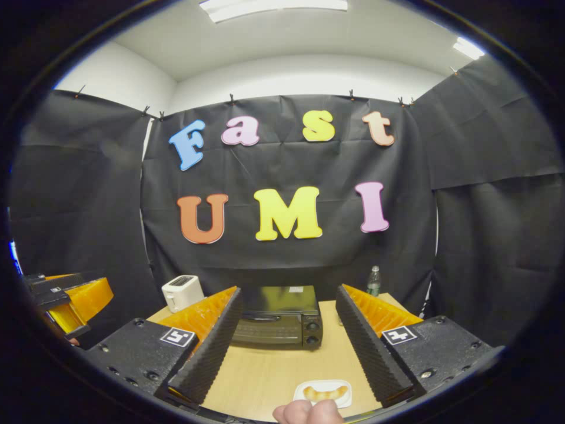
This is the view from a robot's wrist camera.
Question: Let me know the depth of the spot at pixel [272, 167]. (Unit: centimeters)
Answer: 102.2 cm

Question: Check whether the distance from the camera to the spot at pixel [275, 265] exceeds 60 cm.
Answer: Yes

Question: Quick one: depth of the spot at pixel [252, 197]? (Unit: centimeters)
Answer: 101.6 cm

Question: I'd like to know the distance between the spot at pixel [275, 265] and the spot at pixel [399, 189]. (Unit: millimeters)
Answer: 891 mm

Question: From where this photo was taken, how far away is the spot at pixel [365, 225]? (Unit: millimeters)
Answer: 958 mm

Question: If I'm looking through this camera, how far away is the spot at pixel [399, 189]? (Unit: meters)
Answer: 0.970 m

